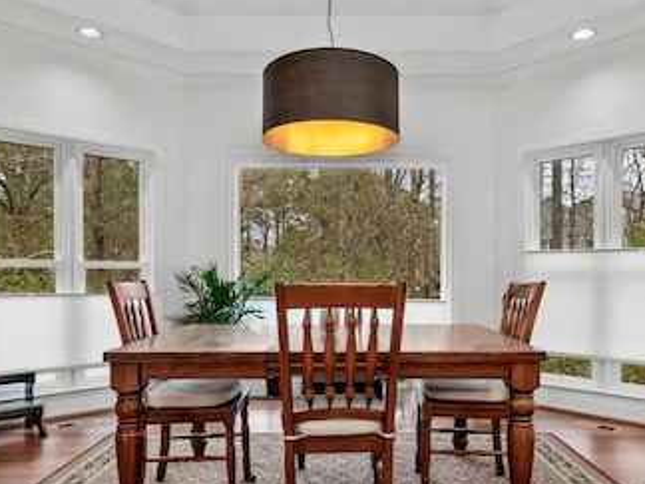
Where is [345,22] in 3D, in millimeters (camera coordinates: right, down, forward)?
(192, -1650, 4392)

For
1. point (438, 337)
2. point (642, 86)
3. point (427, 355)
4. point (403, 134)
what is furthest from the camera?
point (403, 134)

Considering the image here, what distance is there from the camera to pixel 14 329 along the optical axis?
4.04 m

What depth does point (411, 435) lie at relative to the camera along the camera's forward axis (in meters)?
3.47

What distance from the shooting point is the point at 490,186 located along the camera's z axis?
4.59 meters

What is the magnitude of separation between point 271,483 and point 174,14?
11.4 ft

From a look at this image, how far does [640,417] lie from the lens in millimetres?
3738

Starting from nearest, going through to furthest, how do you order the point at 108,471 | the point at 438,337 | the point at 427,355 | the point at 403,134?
the point at 427,355
the point at 438,337
the point at 108,471
the point at 403,134

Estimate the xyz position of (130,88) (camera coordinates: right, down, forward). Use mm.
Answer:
(-1494, -1191, 4633)

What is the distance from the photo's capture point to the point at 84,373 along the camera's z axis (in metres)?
4.35

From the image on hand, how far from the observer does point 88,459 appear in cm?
319

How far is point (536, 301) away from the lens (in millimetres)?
2502

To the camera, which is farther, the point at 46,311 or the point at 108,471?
the point at 46,311

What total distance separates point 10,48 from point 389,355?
3.65m

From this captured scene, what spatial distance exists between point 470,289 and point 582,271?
2.85ft

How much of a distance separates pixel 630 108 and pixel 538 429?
2362 millimetres

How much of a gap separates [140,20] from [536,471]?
399 centimetres

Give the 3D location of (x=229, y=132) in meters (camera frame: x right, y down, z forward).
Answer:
(-0.75, -0.89, 4.80)

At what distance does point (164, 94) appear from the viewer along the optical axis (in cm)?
478

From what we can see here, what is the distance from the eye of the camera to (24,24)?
405 centimetres

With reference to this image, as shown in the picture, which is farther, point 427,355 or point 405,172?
point 405,172

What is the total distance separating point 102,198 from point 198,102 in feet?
3.63

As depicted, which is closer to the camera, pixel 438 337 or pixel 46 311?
pixel 438 337
